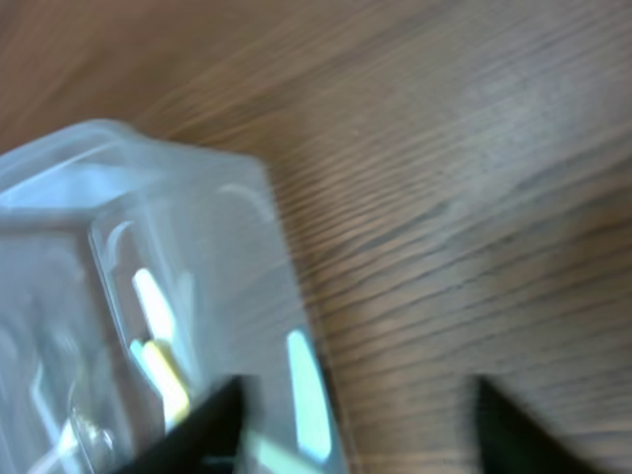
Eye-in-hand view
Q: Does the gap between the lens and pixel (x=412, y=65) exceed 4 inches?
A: yes
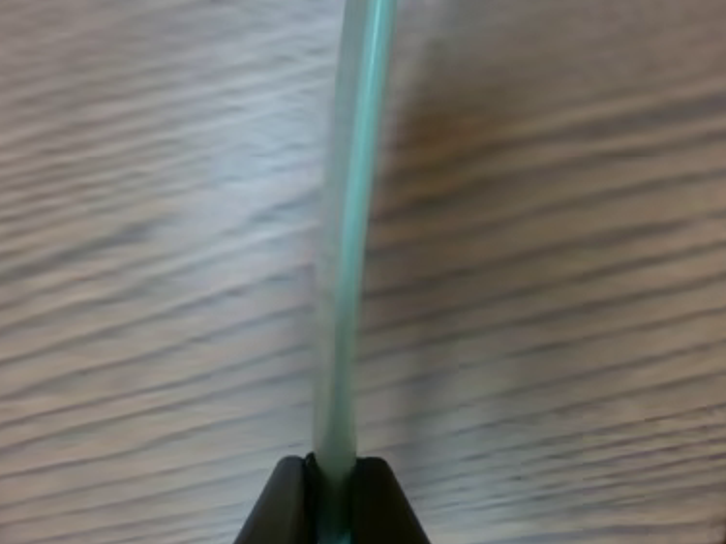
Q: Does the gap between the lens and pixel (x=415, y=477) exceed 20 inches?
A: no
